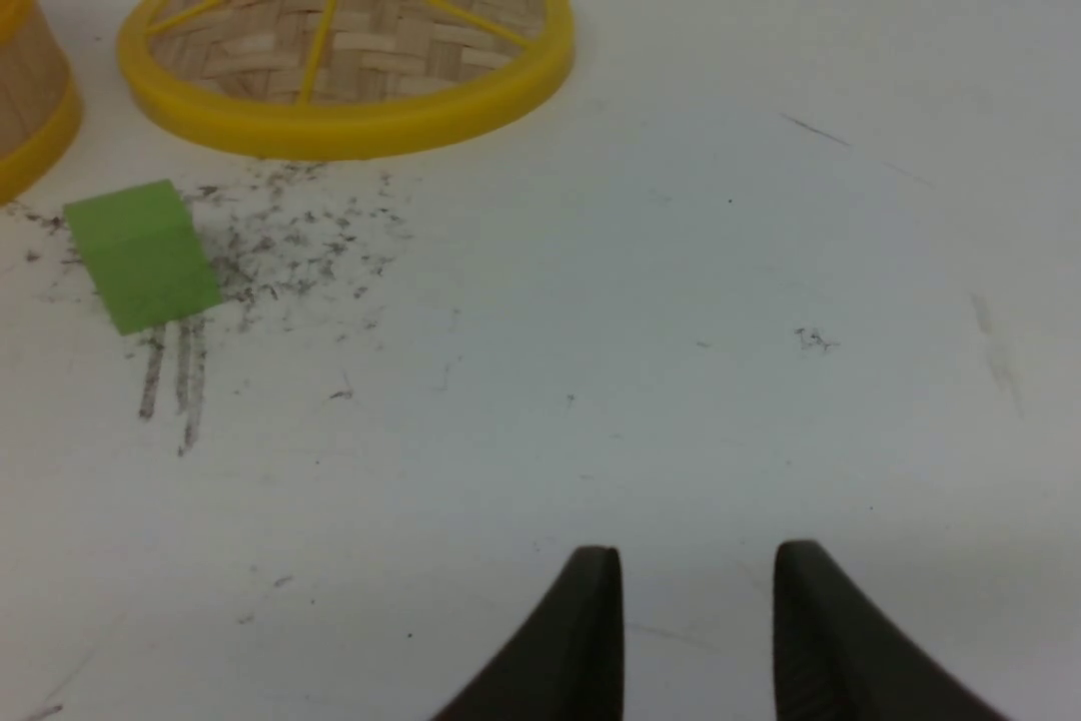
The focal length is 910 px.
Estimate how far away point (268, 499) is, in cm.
26.2
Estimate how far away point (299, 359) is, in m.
0.30
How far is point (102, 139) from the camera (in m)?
0.40
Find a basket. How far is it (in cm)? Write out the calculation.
Position in the image: (273, 78)
Opposite edges: (128, 80), (563, 80)
Apparent size = 563 - 128 = 435 px
Physical size ≈ 19.3 cm
Depth = focal length * physical size / apparent size = 910 * 19.3 / 435 = 40.4 cm
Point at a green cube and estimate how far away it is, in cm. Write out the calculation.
Position in the image: (131, 223)
Opposite edges: (117, 193), (169, 319)
Apparent size = sqrt((169 - 117)^2 + (319 - 193)^2) = 136 px
Physical size ≈ 4.5 cm
Depth = focal length * physical size / apparent size = 910 * 4.5 / 136 = 30.1 cm
